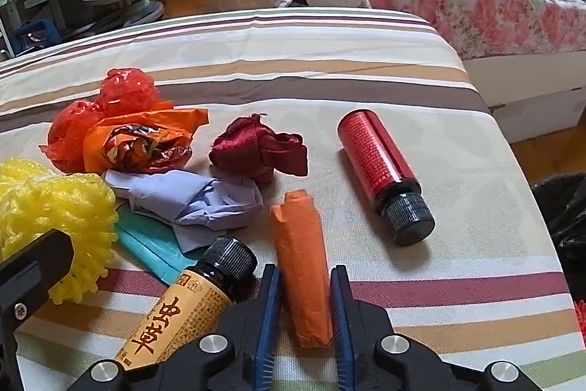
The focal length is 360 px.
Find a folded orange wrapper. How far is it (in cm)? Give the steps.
Position in the image: (300, 238)
Opposite edges: (290, 191), (315, 348)
Apparent span = √((315 - 290)² + (348 - 191)²) = 159 px
Physical span ≈ 5.4 cm
Distance = focal length · physical span / apparent span = 360 · 5.4 / 159 = 12.2 cm
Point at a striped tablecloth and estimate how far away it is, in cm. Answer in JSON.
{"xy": [421, 93], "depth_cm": 23.0}
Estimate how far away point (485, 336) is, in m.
0.12
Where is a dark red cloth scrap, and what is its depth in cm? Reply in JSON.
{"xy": [259, 148], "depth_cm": 14.1}
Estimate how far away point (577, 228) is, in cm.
26.5
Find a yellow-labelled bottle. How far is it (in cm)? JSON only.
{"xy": [190, 307], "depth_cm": 10.7}
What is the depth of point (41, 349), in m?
0.11
